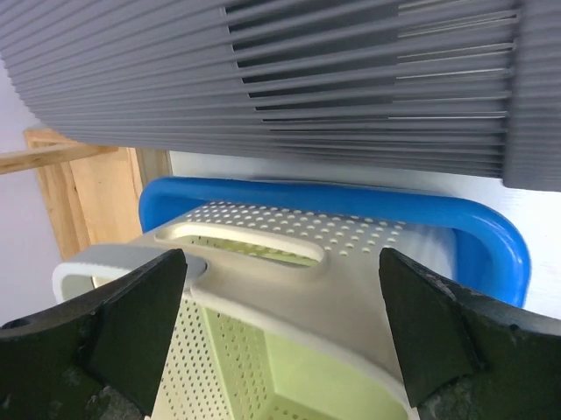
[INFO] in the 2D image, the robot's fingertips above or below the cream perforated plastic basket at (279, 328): above
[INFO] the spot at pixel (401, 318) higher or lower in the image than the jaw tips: lower
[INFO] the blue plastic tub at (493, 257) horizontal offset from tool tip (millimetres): 126 right
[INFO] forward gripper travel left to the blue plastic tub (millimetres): 25
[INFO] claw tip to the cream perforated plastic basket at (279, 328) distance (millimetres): 33
